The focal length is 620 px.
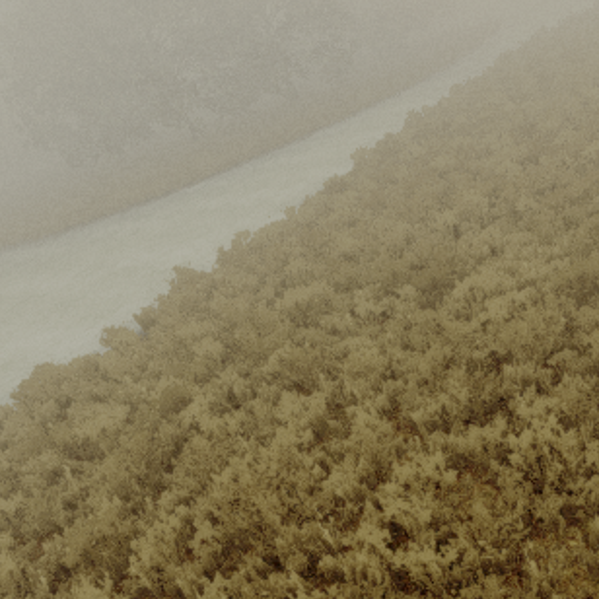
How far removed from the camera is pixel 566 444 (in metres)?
4.80

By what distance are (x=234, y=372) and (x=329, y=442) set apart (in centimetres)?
232

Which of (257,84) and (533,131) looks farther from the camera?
(257,84)

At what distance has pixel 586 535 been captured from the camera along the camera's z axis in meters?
4.58

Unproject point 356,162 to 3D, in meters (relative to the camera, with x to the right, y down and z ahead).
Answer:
(1.89, -4.16, 19.59)

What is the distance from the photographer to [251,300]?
11.6m

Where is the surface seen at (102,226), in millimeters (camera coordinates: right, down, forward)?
(-8116, -2931, 27849)

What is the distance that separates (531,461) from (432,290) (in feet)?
14.4

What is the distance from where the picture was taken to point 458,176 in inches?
533

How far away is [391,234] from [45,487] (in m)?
6.83

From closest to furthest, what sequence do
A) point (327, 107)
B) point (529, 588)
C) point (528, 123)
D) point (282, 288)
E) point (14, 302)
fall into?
point (529, 588), point (282, 288), point (528, 123), point (14, 302), point (327, 107)

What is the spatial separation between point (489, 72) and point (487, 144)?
45.4 feet

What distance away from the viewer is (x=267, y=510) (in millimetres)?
5631

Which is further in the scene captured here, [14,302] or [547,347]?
[14,302]

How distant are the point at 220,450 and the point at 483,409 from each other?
292cm

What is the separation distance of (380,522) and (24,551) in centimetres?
403

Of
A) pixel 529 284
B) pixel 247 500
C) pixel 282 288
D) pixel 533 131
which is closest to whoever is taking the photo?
pixel 247 500

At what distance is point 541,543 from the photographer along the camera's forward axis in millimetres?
4767

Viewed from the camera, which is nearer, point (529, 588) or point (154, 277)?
point (529, 588)

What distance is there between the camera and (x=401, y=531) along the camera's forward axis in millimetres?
5452

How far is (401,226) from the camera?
12140mm
